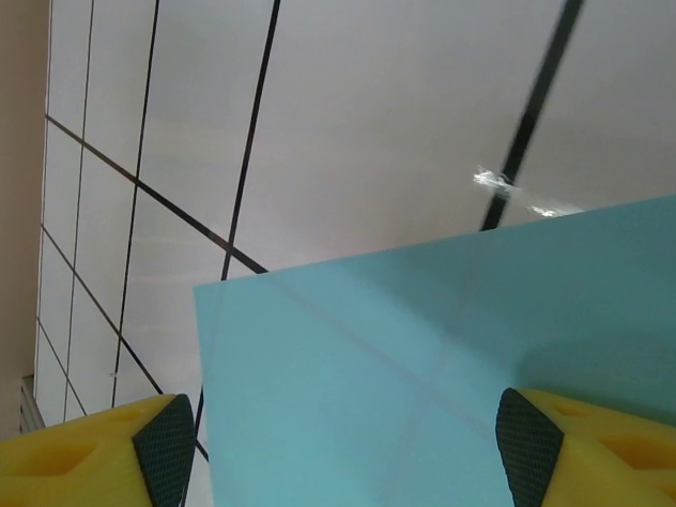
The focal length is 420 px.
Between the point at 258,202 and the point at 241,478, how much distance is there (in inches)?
4.57

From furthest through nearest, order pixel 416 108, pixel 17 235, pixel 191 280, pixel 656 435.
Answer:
pixel 17 235 → pixel 191 280 → pixel 416 108 → pixel 656 435

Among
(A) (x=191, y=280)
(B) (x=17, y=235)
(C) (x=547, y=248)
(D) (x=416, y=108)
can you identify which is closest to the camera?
(C) (x=547, y=248)

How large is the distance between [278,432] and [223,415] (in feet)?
0.13

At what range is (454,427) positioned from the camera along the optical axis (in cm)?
10.7

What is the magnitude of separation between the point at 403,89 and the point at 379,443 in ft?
0.33

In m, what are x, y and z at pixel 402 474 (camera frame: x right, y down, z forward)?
(0.018, 0.063, 0.118)

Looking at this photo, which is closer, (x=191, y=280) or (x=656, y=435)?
(x=656, y=435)

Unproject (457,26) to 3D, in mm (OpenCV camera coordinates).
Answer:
(29, -55, 101)

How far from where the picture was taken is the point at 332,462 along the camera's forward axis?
0.14 metres

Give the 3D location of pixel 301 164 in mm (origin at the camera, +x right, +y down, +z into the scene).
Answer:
(-12, -30, 141)

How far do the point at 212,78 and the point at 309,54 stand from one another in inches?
2.39

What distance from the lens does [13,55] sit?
1.175 ft

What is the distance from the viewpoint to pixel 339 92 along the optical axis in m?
0.13

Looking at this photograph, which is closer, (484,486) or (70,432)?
(70,432)

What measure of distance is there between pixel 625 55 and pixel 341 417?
117mm

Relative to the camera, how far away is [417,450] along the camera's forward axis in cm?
11.4

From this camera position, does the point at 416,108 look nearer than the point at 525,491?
No

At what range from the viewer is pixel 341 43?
0.415 feet

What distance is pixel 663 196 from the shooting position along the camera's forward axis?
76 mm

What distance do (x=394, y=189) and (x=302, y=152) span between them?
0.132ft

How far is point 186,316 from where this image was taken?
0.20 meters

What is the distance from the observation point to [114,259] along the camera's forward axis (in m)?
0.27
